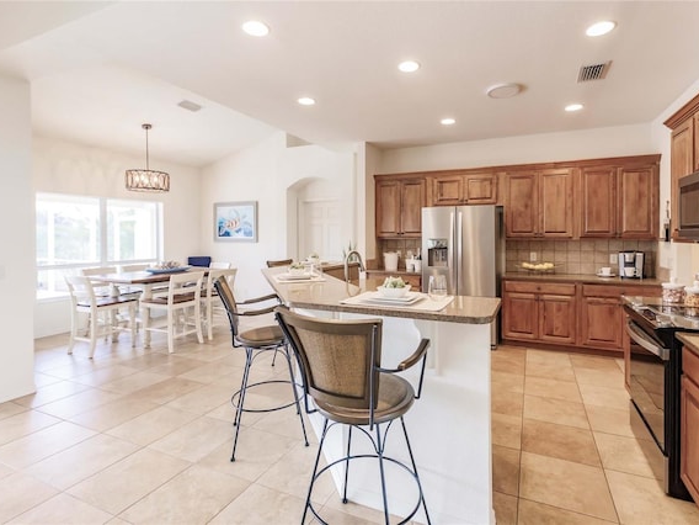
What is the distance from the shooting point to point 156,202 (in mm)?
7075

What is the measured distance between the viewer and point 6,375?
3.34m

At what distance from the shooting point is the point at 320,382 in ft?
5.33

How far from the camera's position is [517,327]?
185 inches

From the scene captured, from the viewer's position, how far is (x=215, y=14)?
234cm

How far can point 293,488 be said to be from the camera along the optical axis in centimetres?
215

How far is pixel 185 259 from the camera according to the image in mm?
7556

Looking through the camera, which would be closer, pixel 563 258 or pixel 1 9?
pixel 1 9

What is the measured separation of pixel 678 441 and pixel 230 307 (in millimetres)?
2574

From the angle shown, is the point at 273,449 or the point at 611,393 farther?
the point at 611,393

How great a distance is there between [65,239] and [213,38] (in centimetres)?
478

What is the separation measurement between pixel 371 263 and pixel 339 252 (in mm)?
1108

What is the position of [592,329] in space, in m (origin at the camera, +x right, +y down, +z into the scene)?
(2.67, 0.74, 4.31)

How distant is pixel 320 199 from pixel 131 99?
297 cm

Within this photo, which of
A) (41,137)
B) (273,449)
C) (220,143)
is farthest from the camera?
(220,143)

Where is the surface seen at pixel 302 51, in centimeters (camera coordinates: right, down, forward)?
(-33, -148, 280)

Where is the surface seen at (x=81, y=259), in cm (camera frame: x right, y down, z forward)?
(-404, -5, 611)

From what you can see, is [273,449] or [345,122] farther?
[345,122]

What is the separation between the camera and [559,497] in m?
2.05

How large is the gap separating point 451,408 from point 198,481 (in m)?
1.47

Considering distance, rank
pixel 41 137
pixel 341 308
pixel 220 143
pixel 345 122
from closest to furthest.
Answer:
pixel 341 308 < pixel 345 122 < pixel 41 137 < pixel 220 143

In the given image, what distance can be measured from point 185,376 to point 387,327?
272cm

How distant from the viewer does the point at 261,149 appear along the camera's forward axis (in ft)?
23.4
